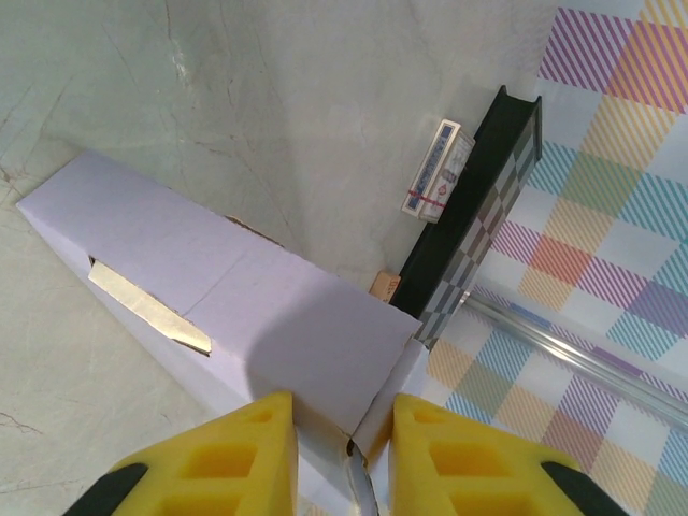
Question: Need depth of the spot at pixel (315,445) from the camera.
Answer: 9.7 centimetres.

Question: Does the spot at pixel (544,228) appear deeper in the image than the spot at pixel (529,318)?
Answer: No.

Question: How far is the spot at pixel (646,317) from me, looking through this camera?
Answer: 71.2 centimetres.

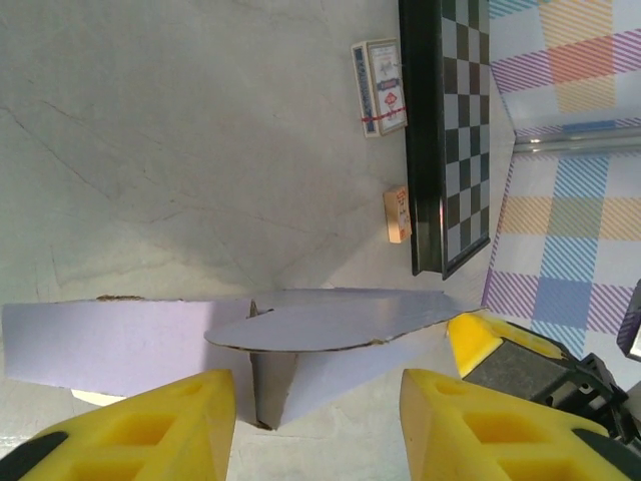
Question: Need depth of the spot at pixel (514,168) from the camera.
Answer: 88.2 centimetres.

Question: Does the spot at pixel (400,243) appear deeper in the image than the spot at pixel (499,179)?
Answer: No.

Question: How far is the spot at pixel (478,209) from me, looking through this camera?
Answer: 56.0 centimetres.

